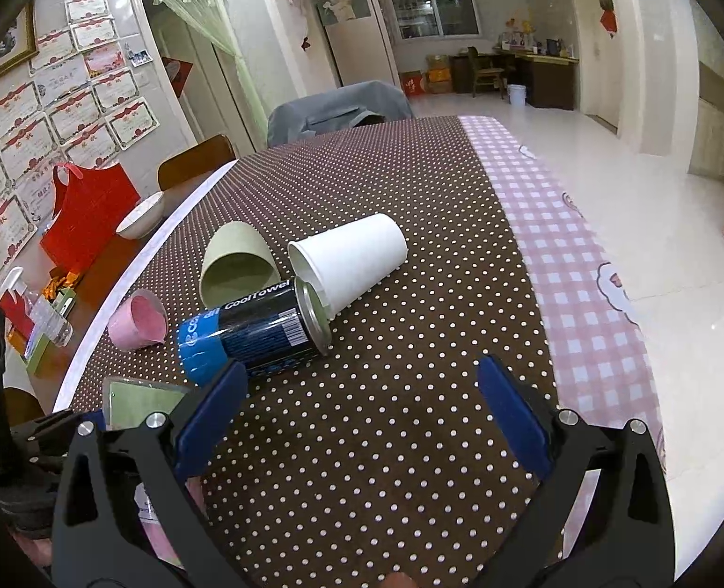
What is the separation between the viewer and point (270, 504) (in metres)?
0.155

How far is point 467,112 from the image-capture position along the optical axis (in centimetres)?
264.9

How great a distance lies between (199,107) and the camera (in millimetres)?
1770

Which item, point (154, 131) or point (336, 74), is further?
point (336, 74)

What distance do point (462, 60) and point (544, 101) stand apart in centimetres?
143.1

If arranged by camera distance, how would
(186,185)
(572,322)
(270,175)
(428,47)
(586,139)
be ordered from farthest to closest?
(428,47) → (586,139) → (186,185) → (270,175) → (572,322)

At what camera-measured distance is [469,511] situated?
0.127 m

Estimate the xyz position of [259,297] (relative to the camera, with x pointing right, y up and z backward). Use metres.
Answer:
(-0.074, -0.003, -0.200)

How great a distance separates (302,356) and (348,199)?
259mm

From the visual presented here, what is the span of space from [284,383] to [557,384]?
0.209 m

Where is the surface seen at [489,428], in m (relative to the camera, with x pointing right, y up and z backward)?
(0.082, -0.088, -0.160)

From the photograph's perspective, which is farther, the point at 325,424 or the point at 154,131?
the point at 154,131

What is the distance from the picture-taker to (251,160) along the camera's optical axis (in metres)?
0.676

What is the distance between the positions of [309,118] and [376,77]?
9.846ft

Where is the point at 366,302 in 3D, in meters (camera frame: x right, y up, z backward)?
(0.004, -0.007, -0.259)

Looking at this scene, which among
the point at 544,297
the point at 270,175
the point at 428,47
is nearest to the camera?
the point at 544,297

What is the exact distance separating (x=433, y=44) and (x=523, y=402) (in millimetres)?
5153

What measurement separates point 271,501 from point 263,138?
2.576 metres

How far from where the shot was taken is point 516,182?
328 mm

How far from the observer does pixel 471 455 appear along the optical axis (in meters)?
0.152

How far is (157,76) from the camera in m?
0.928

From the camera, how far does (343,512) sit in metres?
0.146

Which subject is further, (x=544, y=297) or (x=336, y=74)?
(x=336, y=74)
